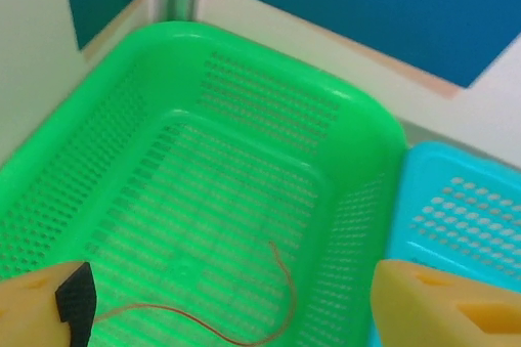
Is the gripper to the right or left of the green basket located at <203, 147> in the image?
right

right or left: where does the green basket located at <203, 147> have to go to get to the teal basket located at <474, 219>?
right

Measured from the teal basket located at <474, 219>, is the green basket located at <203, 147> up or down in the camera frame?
up

